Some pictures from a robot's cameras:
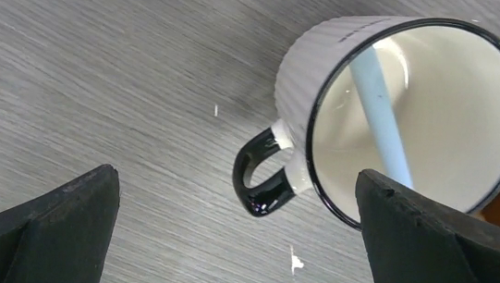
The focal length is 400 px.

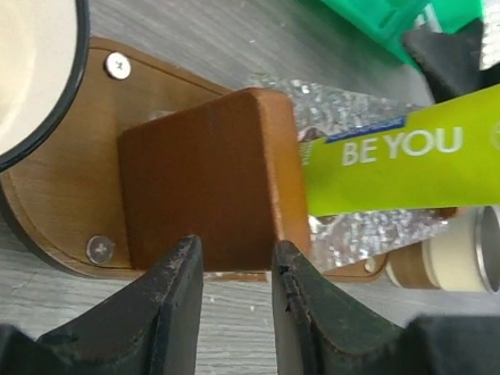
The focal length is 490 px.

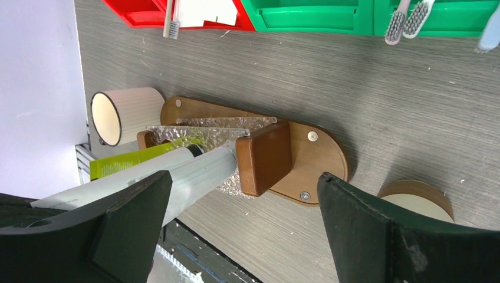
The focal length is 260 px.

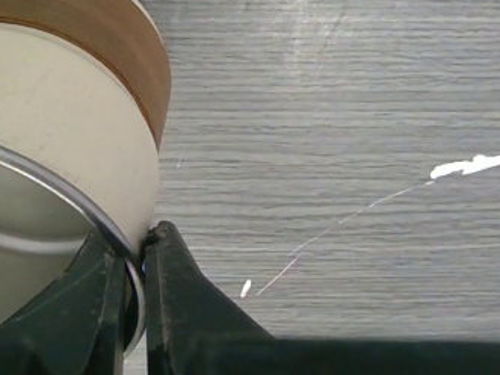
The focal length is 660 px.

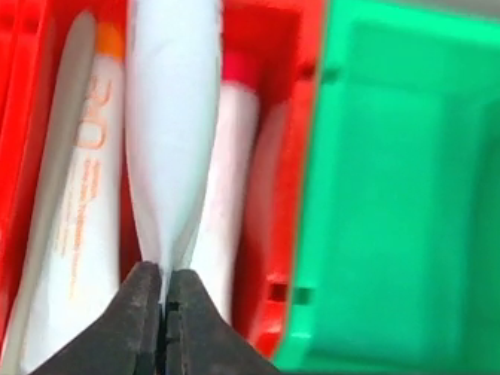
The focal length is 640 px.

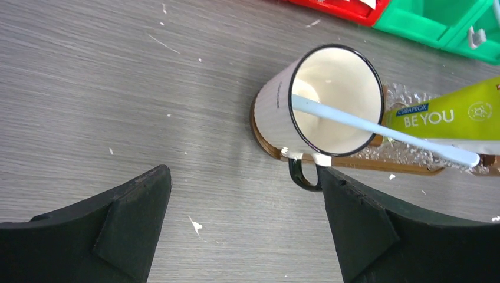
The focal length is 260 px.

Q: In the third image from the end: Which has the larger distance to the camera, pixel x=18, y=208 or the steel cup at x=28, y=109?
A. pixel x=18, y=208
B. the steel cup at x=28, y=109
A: A
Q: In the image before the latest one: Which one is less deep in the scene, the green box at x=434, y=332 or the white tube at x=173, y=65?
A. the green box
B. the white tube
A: B
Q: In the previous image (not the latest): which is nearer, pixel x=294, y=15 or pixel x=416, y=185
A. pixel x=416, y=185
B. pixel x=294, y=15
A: B
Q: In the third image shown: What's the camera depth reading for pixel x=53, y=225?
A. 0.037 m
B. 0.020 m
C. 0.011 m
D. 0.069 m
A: D
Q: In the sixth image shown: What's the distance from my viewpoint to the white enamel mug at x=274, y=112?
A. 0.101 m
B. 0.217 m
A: B
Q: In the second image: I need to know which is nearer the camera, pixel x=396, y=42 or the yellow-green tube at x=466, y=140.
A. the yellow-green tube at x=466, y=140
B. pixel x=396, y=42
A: A
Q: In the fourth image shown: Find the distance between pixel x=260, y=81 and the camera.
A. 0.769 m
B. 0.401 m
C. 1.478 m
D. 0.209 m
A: D
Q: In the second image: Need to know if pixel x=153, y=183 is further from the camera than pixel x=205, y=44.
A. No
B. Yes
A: A
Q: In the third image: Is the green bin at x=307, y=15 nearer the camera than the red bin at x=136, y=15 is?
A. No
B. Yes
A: B
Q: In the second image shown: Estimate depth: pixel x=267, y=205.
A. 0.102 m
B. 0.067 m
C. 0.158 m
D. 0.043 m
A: C
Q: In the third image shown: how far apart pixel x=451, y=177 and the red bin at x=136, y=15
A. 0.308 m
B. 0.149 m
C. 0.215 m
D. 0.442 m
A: D
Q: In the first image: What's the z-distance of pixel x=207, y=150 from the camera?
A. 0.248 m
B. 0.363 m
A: A
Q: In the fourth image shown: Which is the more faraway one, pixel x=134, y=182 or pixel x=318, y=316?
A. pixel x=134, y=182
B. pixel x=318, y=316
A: B
